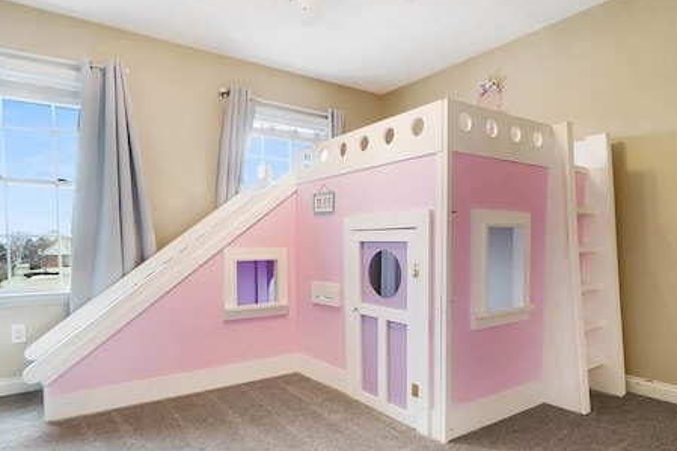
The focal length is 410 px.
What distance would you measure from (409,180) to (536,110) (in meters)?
1.66

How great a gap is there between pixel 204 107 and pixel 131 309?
1881mm

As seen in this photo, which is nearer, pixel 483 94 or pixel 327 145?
pixel 327 145

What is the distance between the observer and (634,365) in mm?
2805

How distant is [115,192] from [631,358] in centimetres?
374

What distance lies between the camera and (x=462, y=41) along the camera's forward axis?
349 cm

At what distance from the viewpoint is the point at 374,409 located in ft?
8.14

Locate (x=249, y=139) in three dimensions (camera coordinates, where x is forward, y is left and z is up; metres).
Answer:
(3.73, 0.81, 0.78)

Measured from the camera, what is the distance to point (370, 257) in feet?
8.63

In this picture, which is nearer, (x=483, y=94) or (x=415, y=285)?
(x=415, y=285)

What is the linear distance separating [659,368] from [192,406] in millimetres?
2964

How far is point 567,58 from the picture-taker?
3152mm

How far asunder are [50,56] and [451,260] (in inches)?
121

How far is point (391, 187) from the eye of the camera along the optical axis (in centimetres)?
248

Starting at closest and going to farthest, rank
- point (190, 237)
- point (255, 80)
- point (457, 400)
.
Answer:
point (457, 400) → point (190, 237) → point (255, 80)

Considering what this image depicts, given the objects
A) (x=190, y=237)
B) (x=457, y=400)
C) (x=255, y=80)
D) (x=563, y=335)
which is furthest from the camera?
(x=255, y=80)

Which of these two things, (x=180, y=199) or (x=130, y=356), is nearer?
(x=130, y=356)

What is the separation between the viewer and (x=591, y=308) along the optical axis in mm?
2831

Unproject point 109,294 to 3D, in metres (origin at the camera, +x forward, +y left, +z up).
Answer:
(2.76, 1.56, -0.47)

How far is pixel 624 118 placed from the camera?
2865mm

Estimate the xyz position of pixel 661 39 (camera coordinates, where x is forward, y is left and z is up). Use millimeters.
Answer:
(2693, -2030, 1167)

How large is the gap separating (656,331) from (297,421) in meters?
2.35

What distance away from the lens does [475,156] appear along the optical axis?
231 centimetres
